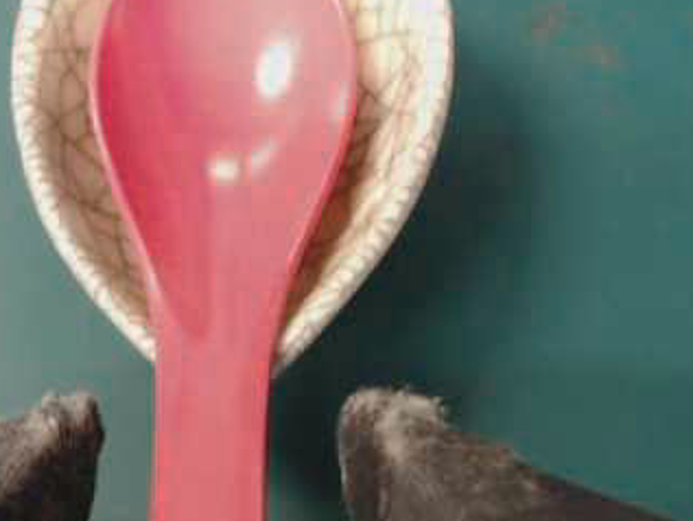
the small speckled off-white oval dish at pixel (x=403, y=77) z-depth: 205 mm
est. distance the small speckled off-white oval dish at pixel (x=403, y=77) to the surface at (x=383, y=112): 6 mm
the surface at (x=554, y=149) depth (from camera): 230 mm
